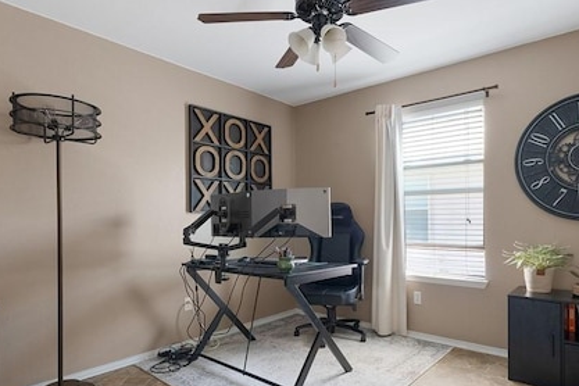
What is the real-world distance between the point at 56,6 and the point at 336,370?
3.16 m

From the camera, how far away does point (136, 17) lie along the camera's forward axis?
9.07 ft

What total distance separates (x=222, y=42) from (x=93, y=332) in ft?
8.02

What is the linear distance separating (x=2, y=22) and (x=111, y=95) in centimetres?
70

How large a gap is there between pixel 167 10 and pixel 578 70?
297 centimetres

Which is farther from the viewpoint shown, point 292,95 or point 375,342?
point 292,95

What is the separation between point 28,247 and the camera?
2.58 meters

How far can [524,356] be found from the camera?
2235 mm

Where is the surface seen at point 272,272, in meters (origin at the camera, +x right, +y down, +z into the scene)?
(-0.10, 0.52, 2.28)

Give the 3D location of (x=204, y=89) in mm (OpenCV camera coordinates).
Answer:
(-783, -965, 3674)

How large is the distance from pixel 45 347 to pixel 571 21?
14.3 feet

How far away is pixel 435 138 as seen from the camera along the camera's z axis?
336cm

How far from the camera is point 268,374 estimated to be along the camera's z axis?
260 cm

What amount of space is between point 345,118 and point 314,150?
1.73 ft

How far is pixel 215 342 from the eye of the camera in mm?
3337

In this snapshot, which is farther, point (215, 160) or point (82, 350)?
point (215, 160)

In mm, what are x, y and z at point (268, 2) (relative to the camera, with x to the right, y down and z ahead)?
(-115, -1222, 2505)

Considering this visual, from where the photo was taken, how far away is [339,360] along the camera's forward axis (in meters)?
2.53

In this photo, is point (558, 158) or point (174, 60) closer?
point (558, 158)

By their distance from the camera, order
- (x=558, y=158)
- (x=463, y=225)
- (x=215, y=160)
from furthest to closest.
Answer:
(x=215, y=160), (x=463, y=225), (x=558, y=158)

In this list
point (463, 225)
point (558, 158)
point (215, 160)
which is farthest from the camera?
point (215, 160)

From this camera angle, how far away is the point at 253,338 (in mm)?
3342

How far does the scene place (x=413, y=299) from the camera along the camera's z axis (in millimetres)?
3340
